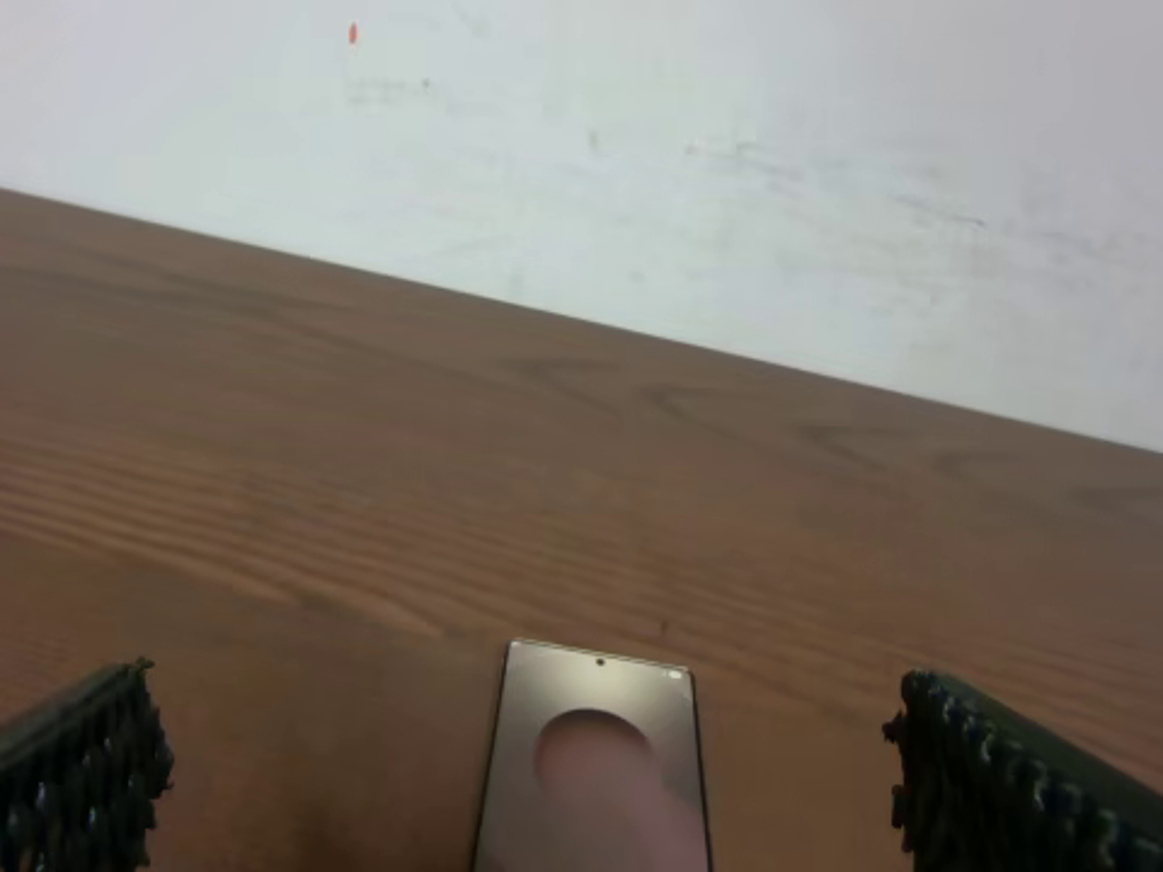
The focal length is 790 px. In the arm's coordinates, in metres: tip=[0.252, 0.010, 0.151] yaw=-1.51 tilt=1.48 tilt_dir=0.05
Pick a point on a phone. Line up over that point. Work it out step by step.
Phone: at (594, 786)
Spot straight below the gripper: below the image
Offset right in the image ~ 0.049 m
Offset up in the image ~ 0.104 m
Image right, in the arm's axes = (cos(yaw), sin(yaw)) = (cos(-1.51), sin(-1.51)) = (0.061, -0.998)
Image up, in the arm's axes = (-sin(yaw), cos(yaw)) = (0.998, 0.061)
Move = offset right * image right + offset up * image up = 0.049 * (0.061, -0.998) + 0.104 * (0.998, 0.061) = (0.107, -0.043) m
Goal = tip + move = (0.252, 0.010) + (0.107, -0.043) = (0.359, -0.033) m
Length of the move = sqrt(0.107**2 + (-0.043)**2) = 0.115 m
Already lined up (within 0.02 m)? 0.115 >= 0.02, so no
